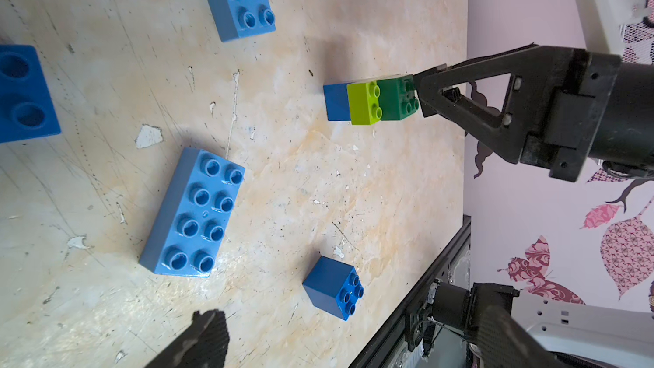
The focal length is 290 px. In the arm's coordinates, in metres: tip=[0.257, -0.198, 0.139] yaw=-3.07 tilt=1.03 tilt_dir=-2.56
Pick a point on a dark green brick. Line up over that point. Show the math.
Dark green brick: at (397, 97)
Going straight down, the gripper lands at: (188, 259)
Gap right in the image ≈ 0.135 m
Gap up in the image ≈ 0.092 m
Image right, in the arm's axes = (cos(yaw), sin(yaw)) = (cos(-3.07), sin(-3.07)) = (-0.997, -0.072)
Image up, in the arm's axes = (-sin(yaw), cos(yaw)) = (0.072, -0.997)
Move = gap right × image right + gap up × image up = 0.135 × (-0.997, -0.072) + 0.092 × (0.072, -0.997) = (-0.128, -0.101) m
New position = tip + move = (0.257, -0.198) + (-0.128, -0.101) = (0.129, -0.299) m
Distance to move = √((-0.128)² + (-0.101)²) = 0.163 m
Lined up before the move (within 0.02 m)? 0.163 ≥ 0.02, so no
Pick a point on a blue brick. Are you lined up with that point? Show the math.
Blue brick: at (10, 91)
Going straight down, the gripper lands at: (188, 259)
Gap right in the image ≈ -0.060 m
Gap up in the image ≈ 0.073 m
Image right, in the arm's axes = (cos(yaw), sin(yaw)) = (cos(-3.07), sin(-3.07)) = (-0.997, -0.072)
Image up, in the arm's axes = (-sin(yaw), cos(yaw)) = (0.072, -0.997)
Move = gap right × image right + gap up × image up = -0.060 × (-0.997, -0.072) + 0.073 × (0.072, -0.997) = (0.065, -0.068) m
New position = tip + move = (0.257, -0.198) + (0.065, -0.068) = (0.322, -0.266) m
Distance to move = √(0.065² + (-0.068)²) = 0.094 m
Lined up (within 0.02 m)? 0.094 ≥ 0.02, so no
